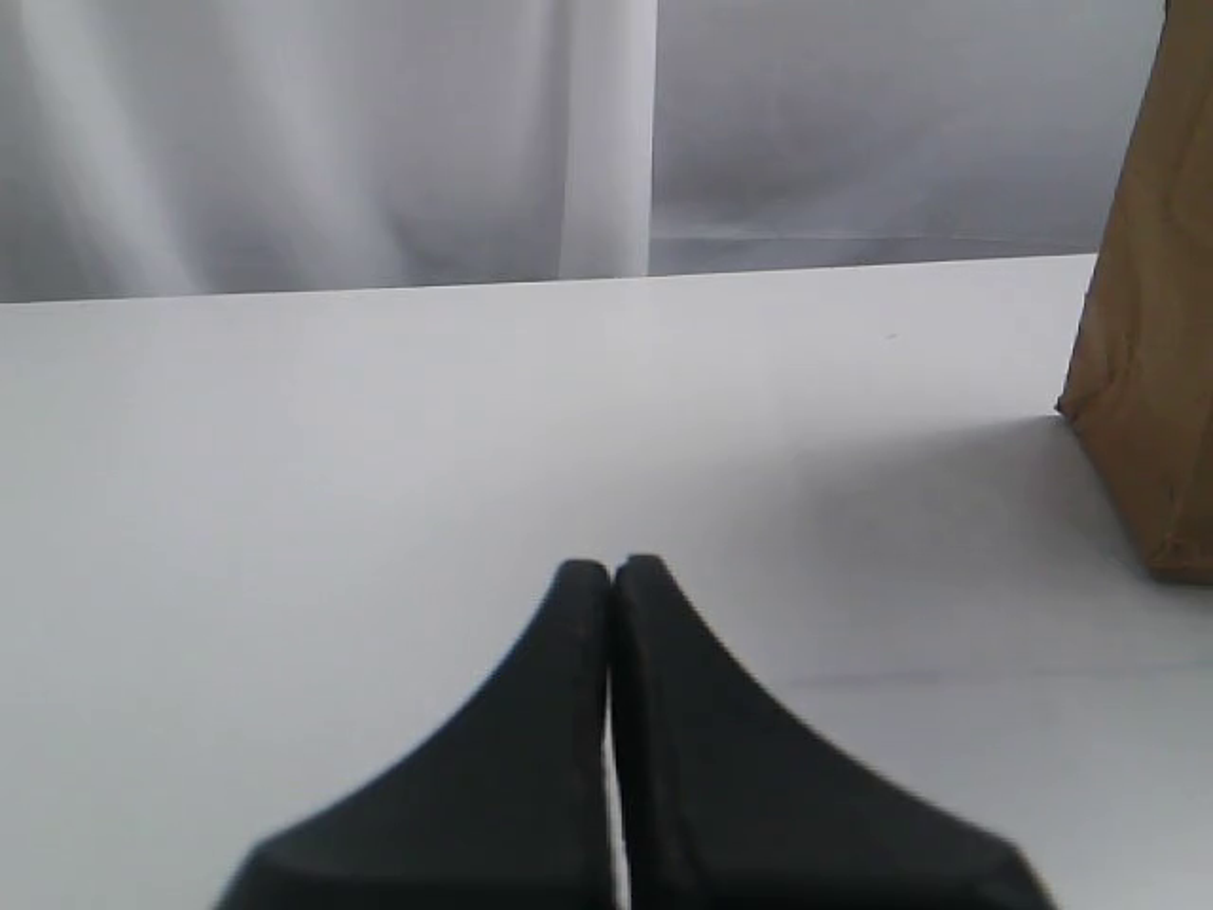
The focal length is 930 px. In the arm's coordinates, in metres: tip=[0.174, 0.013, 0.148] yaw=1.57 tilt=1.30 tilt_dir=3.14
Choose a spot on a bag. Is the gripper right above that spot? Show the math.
Bag: pixel (1157, 342)
Spot straight below the gripper: below the picture
Offset right in the picture ≈ 0.224 m
Offset up in the picture ≈ 0.250 m
Picture right, in the arm's axes = (cos(yaw), sin(yaw)) = (cos(1.57), sin(1.57)) = (0.001, 1.000)
Picture up, in the arm's axes = (-sin(yaw), cos(yaw)) = (-1.000, 0.001)
Move = offset right × picture right + offset up × picture up = 0.224 × (0.001, 1.000) + 0.250 × (-1.000, 0.001) = (-0.250, 0.224) m
New position = tip + move = (0.174, 0.013) + (-0.250, 0.224) = (-0.076, 0.237) m
Length of the move = √((-0.250)² + 0.224²) = 0.336 m
Lined up (within 0.02 m)? 0.336 ≥ 0.02, so no
